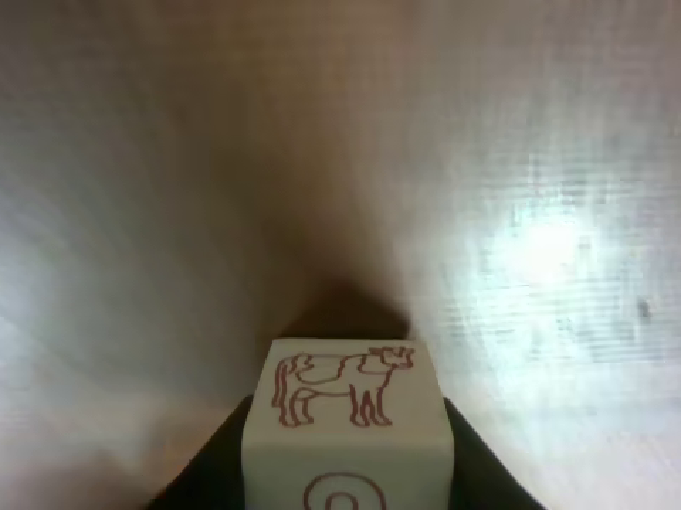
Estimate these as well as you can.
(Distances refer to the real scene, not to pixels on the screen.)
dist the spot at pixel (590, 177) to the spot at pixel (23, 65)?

About 3.5 inches apart.

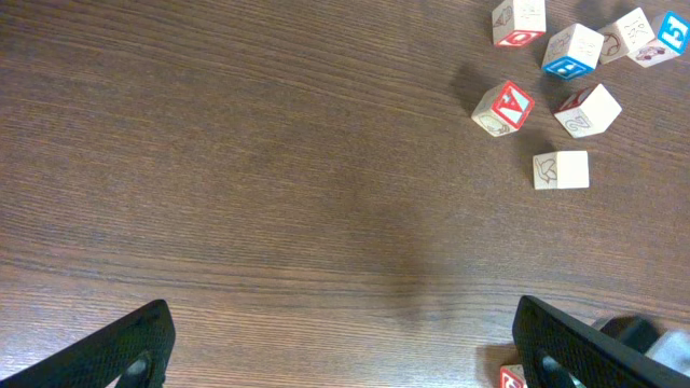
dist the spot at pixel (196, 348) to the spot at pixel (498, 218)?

About 10.5 inches apart.

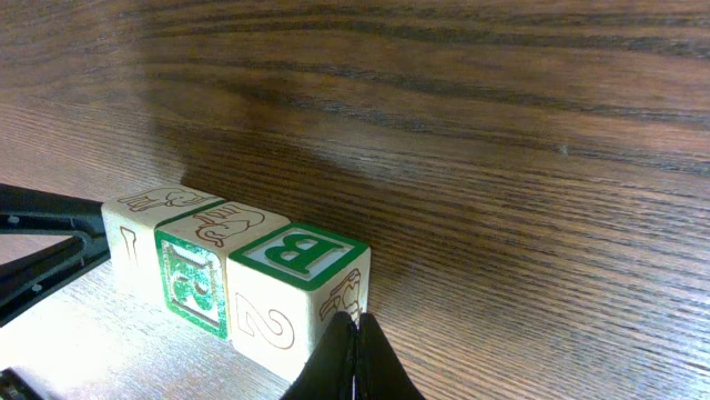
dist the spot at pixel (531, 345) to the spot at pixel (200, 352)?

About 6.0 inches apart.

